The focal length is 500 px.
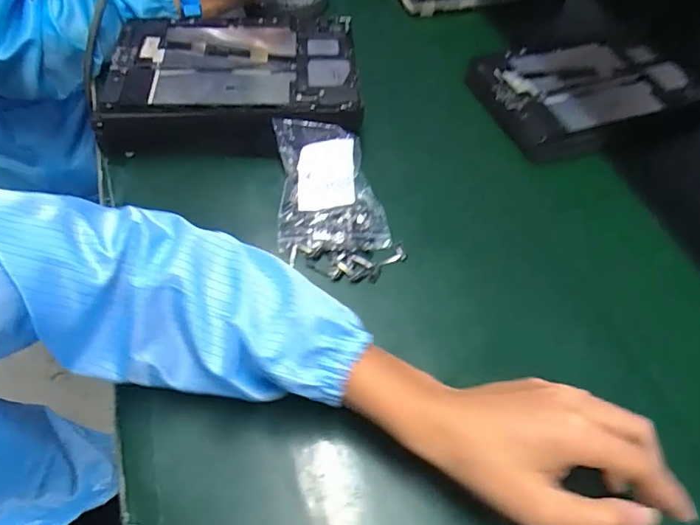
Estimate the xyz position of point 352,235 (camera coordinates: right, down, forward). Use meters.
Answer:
(0.002, -0.023, 0.440)

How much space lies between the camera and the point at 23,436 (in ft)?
1.148

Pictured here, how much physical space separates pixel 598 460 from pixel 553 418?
0.098 feet

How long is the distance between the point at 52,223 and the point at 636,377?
433mm

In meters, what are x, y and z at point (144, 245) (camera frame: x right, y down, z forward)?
(-0.128, -0.010, 0.311)

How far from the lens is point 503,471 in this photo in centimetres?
27.8

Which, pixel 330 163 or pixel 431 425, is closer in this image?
pixel 431 425

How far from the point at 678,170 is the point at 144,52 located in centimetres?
62.0

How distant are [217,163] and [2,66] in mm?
239

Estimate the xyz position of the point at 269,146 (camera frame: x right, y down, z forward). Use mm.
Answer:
(-79, -113, 489)

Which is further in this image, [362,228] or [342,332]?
[362,228]

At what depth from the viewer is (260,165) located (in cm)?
49.4

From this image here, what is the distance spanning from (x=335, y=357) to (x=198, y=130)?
276mm

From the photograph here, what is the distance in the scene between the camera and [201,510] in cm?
32.0

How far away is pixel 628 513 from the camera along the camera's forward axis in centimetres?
27.5

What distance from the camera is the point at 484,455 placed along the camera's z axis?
283mm

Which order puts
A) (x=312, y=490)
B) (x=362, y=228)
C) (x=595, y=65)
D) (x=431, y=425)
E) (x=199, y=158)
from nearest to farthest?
(x=431, y=425)
(x=312, y=490)
(x=362, y=228)
(x=199, y=158)
(x=595, y=65)

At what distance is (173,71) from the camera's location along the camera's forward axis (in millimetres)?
493

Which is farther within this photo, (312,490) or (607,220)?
(607,220)

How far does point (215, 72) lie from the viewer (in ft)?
1.620

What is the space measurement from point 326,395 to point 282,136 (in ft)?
0.874

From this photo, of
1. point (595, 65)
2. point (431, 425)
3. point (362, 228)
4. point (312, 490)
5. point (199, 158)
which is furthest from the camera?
point (595, 65)

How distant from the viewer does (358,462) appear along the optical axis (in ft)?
1.125
